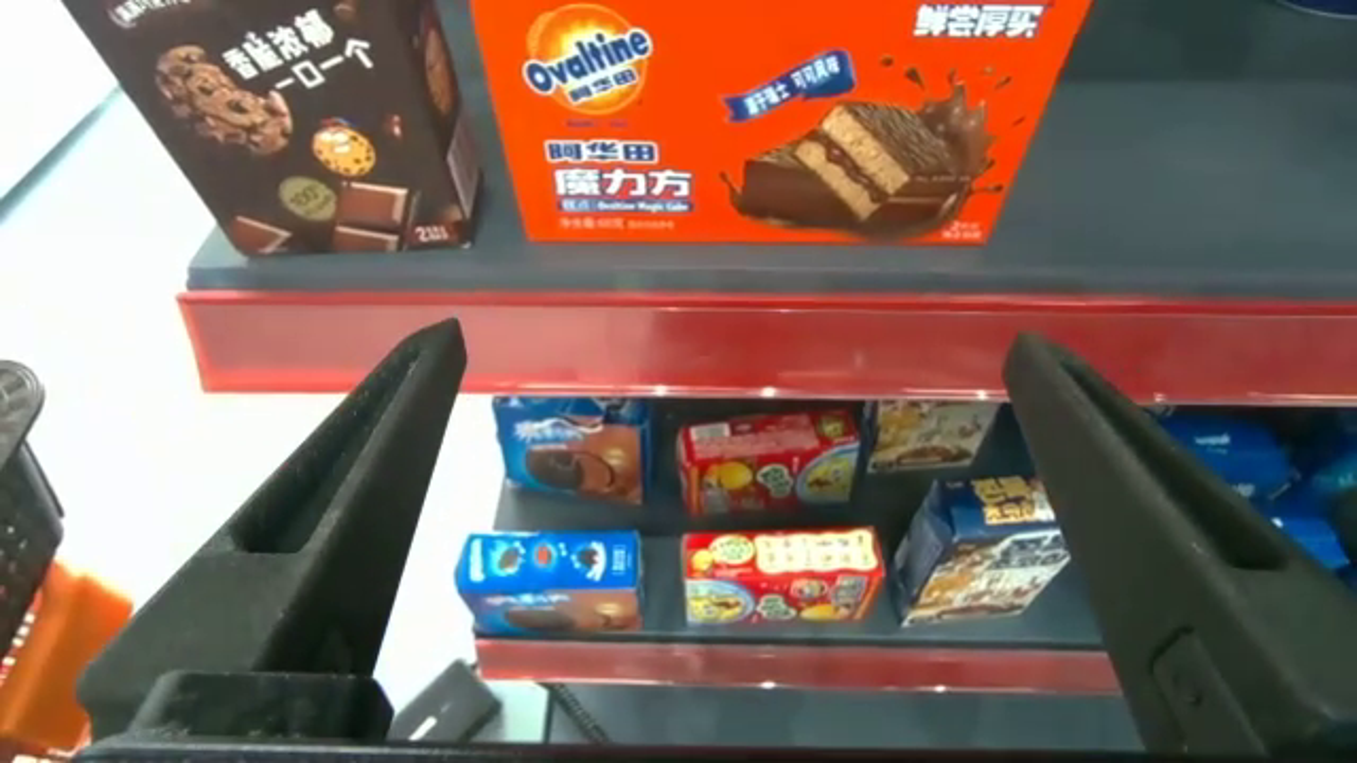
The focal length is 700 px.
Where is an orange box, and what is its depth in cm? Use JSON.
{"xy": [774, 117], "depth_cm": 20.2}
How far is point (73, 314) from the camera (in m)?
1.31
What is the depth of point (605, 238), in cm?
24.1
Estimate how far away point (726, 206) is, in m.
0.23
